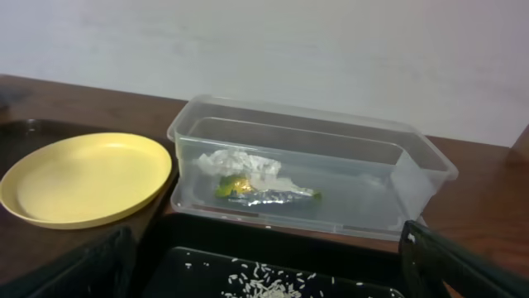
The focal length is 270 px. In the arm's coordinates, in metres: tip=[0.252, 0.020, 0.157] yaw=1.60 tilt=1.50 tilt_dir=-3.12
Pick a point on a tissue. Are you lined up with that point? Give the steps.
Tissue: pixel (240, 162)
Going straight down, the gripper lands: below the picture
Offset right in the picture ≈ -0.016 m
Offset up in the picture ≈ 0.192 m
Picture right, in the arm's axes = (cos(yaw), sin(yaw)) = (cos(1.60), sin(1.60)) = (-0.029, 1.000)
Picture up, in the arm's axes = (-sin(yaw), cos(yaw)) = (-1.000, -0.029)
Move = offset right * picture right + offset up * picture up = -0.016 * (-0.029, 1.000) + 0.192 * (-1.000, -0.029) = (-0.192, -0.022) m
Target = tip + move = (0.252, 0.020) + (-0.192, -0.022) = (0.060, -0.002) m
Distance to move = sqrt((-0.192)^2 + (-0.022)^2) = 0.193 m
Lined up (within 0.02 m)? 0.193 >= 0.02, so no
